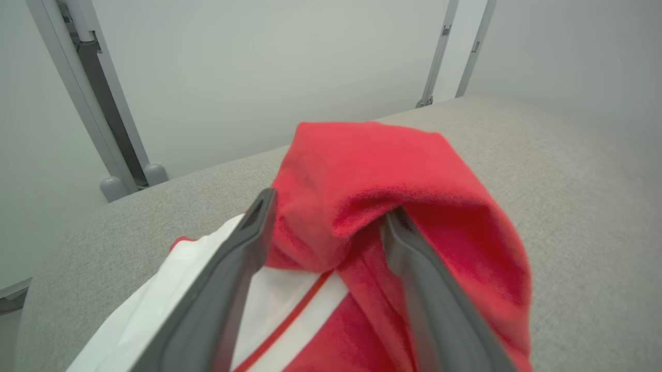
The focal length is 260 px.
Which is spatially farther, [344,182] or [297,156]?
[297,156]

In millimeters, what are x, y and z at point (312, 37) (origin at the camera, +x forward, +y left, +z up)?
(631, 40, 376)

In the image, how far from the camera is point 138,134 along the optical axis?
1.629 feet

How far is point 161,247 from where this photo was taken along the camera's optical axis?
236mm

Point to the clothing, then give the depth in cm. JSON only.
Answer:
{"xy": [372, 165], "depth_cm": 9.7}

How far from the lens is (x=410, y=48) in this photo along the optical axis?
897 mm

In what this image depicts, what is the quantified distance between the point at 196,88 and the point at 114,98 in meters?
0.145

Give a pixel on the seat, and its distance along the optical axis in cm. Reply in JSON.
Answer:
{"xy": [569, 155], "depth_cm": 43.7}

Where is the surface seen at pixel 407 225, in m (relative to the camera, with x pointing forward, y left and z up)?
(0.088, -0.028, -0.014)

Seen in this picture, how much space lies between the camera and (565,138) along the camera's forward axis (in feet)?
1.635

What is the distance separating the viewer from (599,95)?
26.94 inches

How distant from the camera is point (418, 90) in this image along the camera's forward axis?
108.6cm

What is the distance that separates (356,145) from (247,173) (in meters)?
0.261

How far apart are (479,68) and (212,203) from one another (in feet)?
3.574

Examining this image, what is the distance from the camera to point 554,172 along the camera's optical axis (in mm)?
377

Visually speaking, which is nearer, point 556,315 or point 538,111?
point 556,315

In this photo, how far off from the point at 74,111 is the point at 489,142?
2.361ft

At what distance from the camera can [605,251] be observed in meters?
0.258

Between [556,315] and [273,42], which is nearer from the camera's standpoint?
[556,315]
